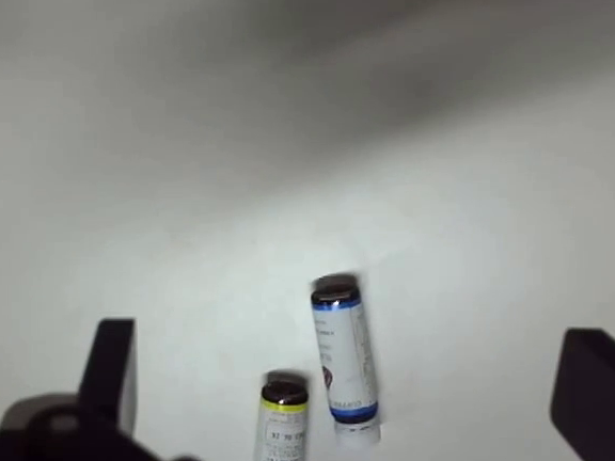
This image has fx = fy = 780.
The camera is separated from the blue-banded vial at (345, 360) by 0.378 m.
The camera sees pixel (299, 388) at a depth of 0.388 m.
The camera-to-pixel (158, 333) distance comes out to 0.397 m.
